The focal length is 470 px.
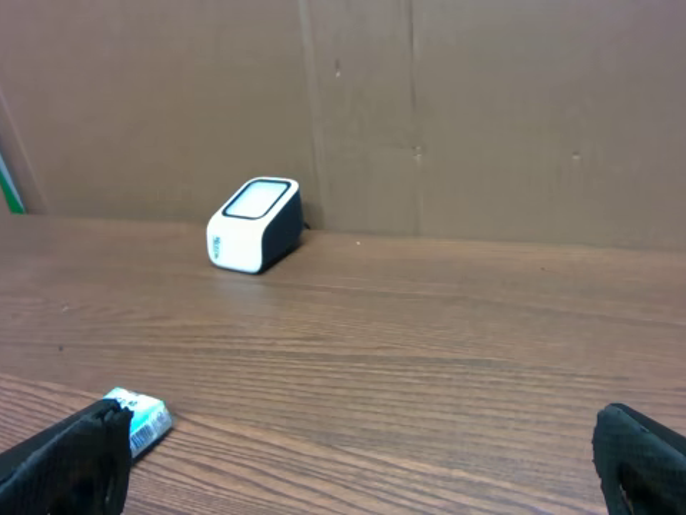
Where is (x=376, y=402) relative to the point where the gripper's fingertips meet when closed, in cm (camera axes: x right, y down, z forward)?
(2.1, 7.9, 26.6)

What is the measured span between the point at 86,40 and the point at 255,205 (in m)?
0.436

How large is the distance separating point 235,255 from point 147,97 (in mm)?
346

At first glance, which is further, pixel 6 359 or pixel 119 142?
pixel 119 142

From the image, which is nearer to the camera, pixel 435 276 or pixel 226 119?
pixel 435 276

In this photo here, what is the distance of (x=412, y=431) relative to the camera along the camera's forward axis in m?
0.330

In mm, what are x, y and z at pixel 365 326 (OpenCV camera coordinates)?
(23, 68, 458)

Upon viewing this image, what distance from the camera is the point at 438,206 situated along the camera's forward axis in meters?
0.623

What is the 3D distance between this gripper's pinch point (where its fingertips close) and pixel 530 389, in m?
0.301

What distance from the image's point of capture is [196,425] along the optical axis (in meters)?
0.362

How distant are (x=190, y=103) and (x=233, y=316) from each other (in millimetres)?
387

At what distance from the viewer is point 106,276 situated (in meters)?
0.632

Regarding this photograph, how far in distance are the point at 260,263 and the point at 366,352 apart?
0.704 feet

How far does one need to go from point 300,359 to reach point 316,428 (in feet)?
0.285

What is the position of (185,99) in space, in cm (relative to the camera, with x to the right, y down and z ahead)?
(-24.0, -24.1, 72.1)

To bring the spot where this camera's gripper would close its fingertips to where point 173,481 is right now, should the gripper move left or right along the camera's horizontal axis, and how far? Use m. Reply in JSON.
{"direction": "left", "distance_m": 0.119}

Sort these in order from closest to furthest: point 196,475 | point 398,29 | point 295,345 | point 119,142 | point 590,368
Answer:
point 196,475, point 590,368, point 295,345, point 398,29, point 119,142

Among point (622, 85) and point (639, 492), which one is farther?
point (622, 85)

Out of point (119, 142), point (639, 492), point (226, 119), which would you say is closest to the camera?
point (639, 492)

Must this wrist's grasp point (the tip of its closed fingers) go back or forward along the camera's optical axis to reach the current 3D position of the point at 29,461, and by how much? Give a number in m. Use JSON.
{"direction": "back", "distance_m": 0.025}

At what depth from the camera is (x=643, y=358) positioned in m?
0.368

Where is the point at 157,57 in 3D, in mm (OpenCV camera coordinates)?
(-277, -300, 712)

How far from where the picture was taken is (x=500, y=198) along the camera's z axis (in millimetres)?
586

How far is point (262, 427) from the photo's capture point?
1.155 ft

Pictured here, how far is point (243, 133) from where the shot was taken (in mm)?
699

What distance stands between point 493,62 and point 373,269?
281 millimetres

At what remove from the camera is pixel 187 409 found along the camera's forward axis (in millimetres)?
378
